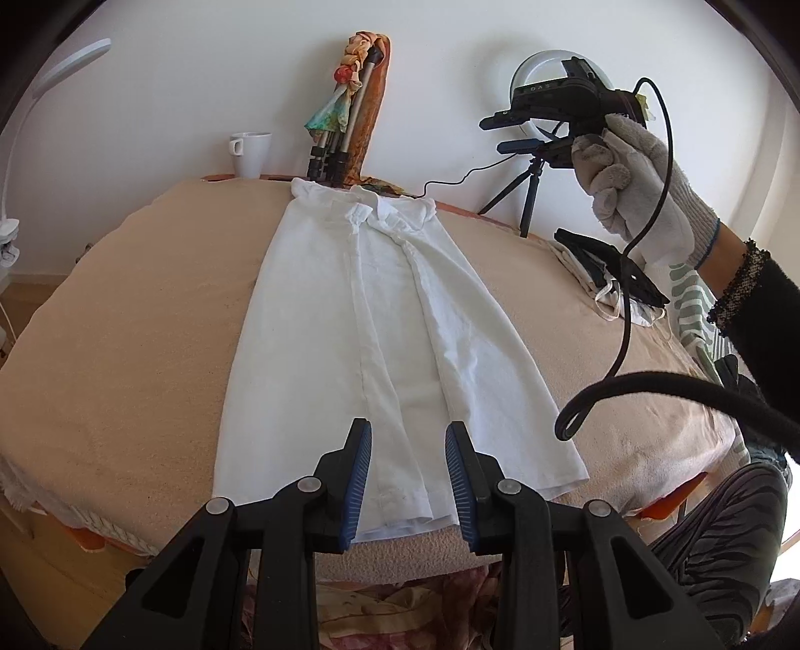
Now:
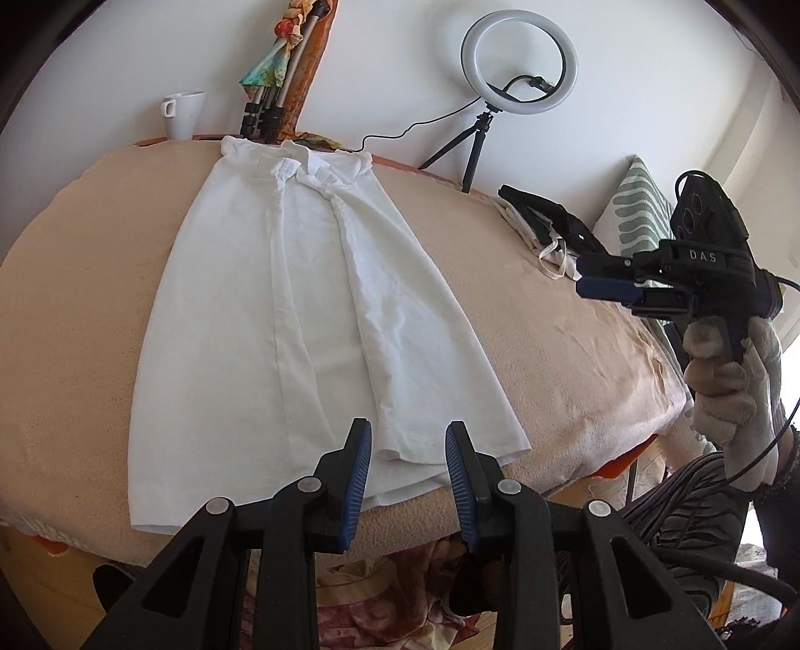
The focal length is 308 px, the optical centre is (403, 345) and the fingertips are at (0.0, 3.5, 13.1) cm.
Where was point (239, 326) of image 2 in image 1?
[327, 358]
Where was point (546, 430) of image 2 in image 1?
[602, 463]
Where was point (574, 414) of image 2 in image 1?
[628, 449]
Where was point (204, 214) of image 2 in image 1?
[283, 253]
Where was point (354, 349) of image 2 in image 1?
[434, 385]
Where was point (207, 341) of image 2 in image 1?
[297, 370]
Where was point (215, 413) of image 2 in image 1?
[306, 435]
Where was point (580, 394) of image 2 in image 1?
[634, 430]
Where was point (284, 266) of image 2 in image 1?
[366, 306]
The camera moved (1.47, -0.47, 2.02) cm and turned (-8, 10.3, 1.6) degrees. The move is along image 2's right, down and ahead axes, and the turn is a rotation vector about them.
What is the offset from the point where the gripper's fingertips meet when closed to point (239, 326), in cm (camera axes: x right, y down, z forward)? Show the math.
Match in image 1: (327, 358)
Lens distortion: too large to triangulate
Depth ~ 17.2 cm
Right of the camera ~ -10.3 cm
Down from the camera ~ -1.2 cm
Offset = (right, down, depth) - fingertips = (-10.3, -1.2, 17.2) - (0.0, 3.5, 13.1) = (-10.3, -4.7, 4.1) cm
Between the fingers? no
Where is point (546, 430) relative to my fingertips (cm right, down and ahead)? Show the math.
Match in image 1: (602, 463)
Lens distortion: too large to triangulate
Depth ~ 22.4 cm
Right of the camera ~ 11.6 cm
Down from the camera ~ 7.0 cm
Offset = (right, down, depth) - fingertips = (11.6, 7.0, 22.4) - (0.0, 3.5, 13.1) = (11.6, 3.5, 9.3) cm
Between the fingers? no
